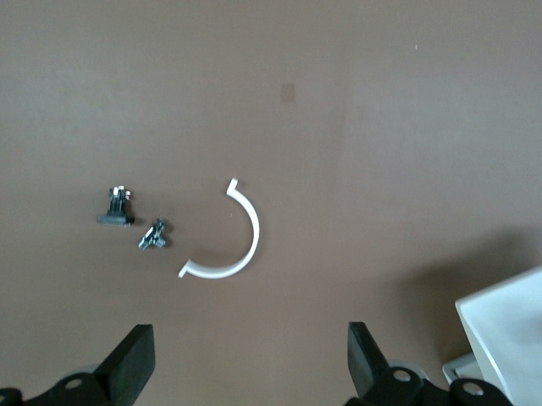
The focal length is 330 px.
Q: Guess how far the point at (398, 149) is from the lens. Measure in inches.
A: 21.4 in
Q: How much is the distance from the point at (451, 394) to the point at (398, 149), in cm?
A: 49.3 cm
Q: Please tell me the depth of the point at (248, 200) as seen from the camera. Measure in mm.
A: 564 mm
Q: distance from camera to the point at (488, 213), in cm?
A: 55.6 cm
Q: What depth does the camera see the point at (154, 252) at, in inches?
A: 23.0 in
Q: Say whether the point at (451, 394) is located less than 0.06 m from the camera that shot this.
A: nope
